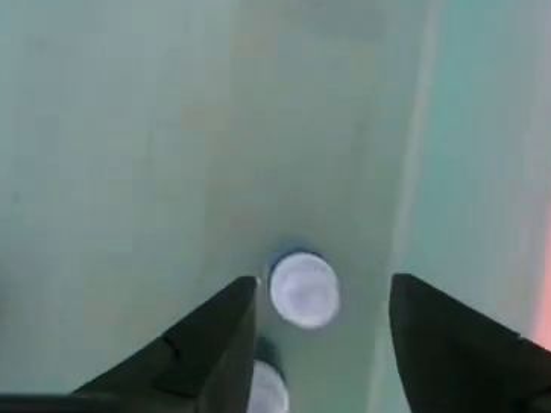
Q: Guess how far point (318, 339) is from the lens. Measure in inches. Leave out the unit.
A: 6.5
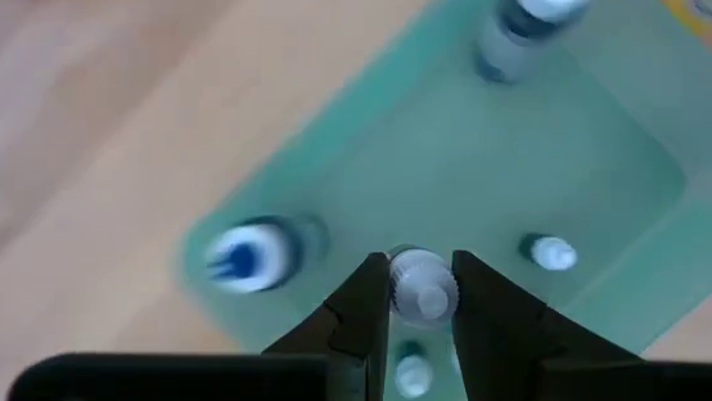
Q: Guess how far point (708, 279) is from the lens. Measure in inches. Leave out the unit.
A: 9.9
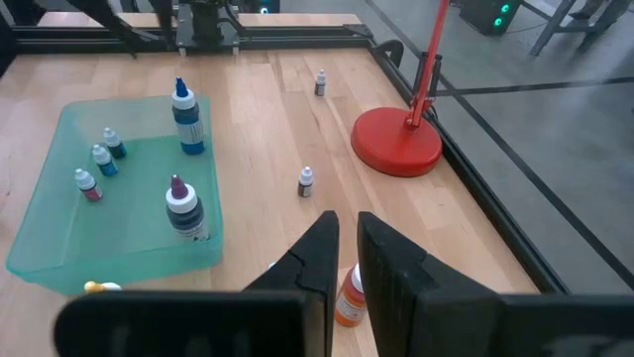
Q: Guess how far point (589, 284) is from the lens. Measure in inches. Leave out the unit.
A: 59.1
